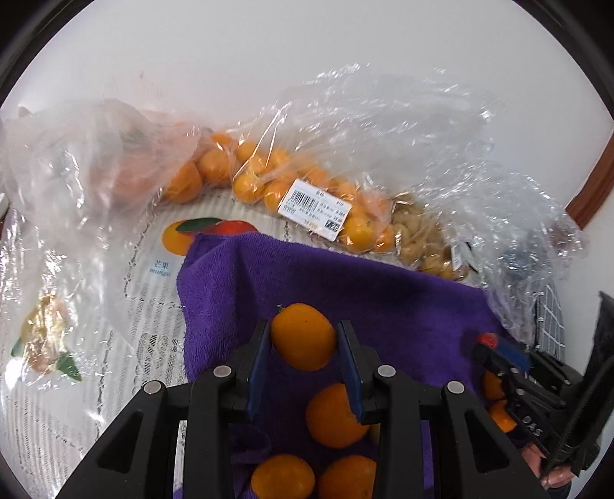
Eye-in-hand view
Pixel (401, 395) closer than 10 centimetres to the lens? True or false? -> True
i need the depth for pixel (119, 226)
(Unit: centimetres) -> 13.0
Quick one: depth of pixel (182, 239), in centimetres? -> 17.3
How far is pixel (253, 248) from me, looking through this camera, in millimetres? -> 149
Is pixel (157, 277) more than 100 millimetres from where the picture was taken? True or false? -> True
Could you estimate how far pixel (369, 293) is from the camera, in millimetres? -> 181
